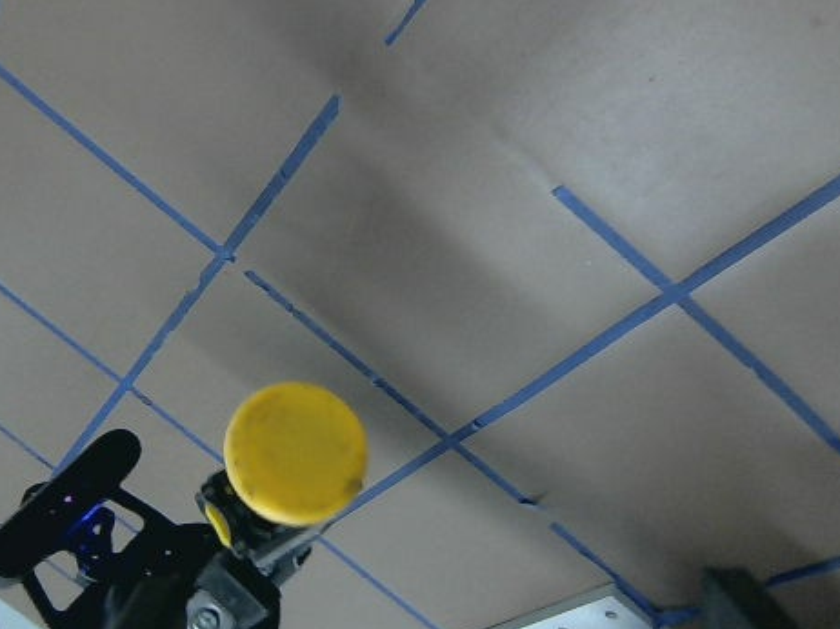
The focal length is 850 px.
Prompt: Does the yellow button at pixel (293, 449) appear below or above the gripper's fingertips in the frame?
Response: above

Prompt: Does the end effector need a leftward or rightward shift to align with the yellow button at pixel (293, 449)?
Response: left

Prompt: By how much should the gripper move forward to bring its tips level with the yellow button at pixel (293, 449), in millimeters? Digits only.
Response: 253

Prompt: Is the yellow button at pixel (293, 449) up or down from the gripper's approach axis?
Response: down

